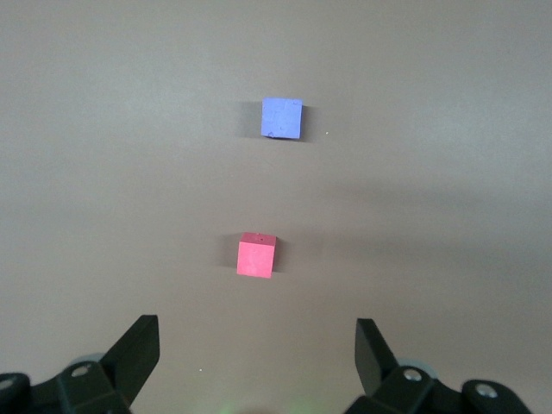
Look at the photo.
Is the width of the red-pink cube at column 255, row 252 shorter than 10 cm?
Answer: Yes
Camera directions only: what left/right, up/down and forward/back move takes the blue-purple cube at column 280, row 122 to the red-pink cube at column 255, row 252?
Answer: 4.2 cm to the left, 20.8 cm down, 4.6 cm forward
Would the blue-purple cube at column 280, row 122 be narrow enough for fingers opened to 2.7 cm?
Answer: No
